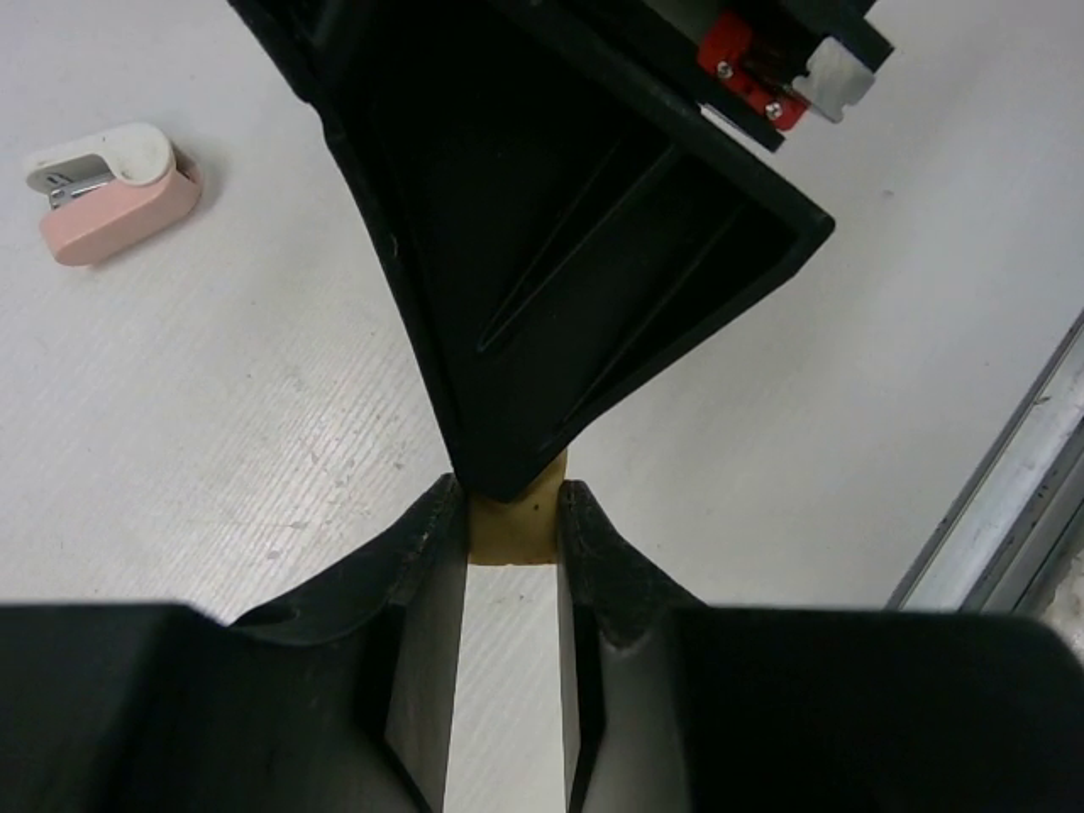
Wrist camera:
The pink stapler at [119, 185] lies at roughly 26cm from the camera.
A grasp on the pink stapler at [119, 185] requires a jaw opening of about 6cm.
